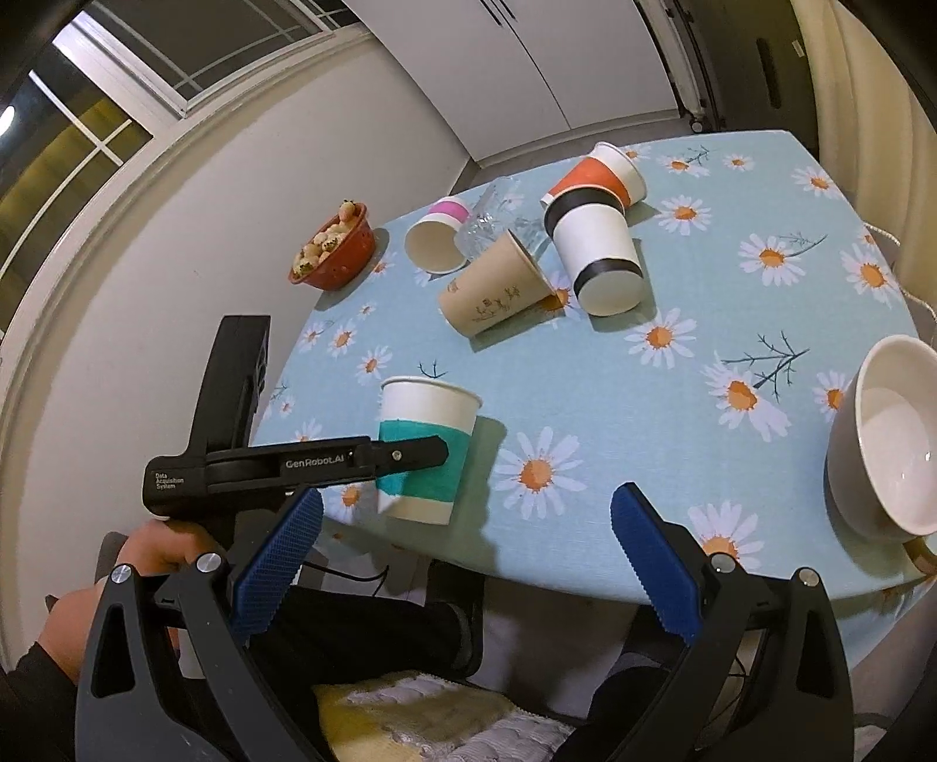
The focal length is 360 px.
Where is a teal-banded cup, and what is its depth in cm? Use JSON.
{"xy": [417, 405], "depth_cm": 23.3}
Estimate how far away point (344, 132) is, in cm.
92.7
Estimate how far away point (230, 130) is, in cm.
60.9
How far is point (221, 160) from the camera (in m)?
0.61
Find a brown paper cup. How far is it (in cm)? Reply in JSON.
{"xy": [502, 281], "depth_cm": 27.6}
